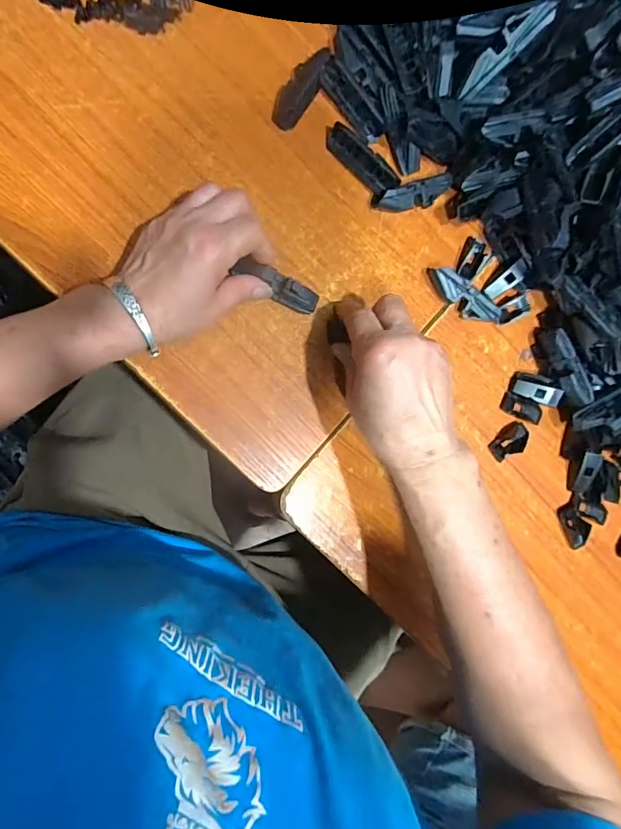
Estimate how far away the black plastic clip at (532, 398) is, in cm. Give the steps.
Edge pixels: (508, 384), (558, 406)
Actual size ≈ 5.1 cm
Apparent size = sqrt((558 - 508)^2 + (406 - 384)^2) = 55 px
Focal length ≈ 420 px
Distance = focal length * actual size / apparent size = 420 * 5.1 / 55 = 38.9 cm
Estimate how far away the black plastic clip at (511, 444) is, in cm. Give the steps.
Edge pixels: (489, 451), (529, 431)
Actual size ≈ 4.1 cm
Apparent size = sqrt((529 - 489)^2 + (451 - 431)^2) = 45 px
Distance = focal length * actual size / apparent size = 420 * 4.1 / 45 = 38.3 cm
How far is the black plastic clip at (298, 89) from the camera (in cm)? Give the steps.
Edge pixels: (329, 49), (275, 125)
Actual size ≈ 8.0 cm
Apparent size = sqrt((329 - 275)^2 + (125 - 49)^2) = 93 px
Distance = focal length * actual size / apparent size = 420 * 8.0 / 93 = 36.1 cm
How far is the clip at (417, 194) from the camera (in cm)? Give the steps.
Edge pixels: (372, 205), (453, 183)
Actual size ≈ 7.3 cm
Apparent size = sqrt((453 - 372)^2 + (205 - 183)^2) = 84 px
Distance = focal length * actual size / apparent size = 420 * 7.3 / 84 = 36.5 cm
